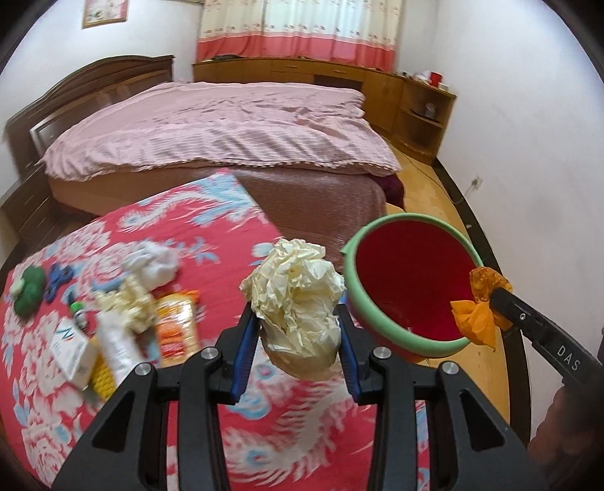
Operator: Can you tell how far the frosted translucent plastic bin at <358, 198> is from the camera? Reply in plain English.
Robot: I can't tell, because I don't see any frosted translucent plastic bin.
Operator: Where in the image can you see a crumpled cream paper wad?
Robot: <296, 306>
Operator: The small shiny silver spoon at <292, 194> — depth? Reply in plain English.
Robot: The camera can't see the small shiny silver spoon from here.
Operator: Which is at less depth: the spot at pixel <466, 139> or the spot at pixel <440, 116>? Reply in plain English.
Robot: The spot at pixel <466, 139>.
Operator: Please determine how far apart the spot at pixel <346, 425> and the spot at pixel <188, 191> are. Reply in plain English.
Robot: approx 0.391 m
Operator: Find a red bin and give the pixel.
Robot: <412, 283>
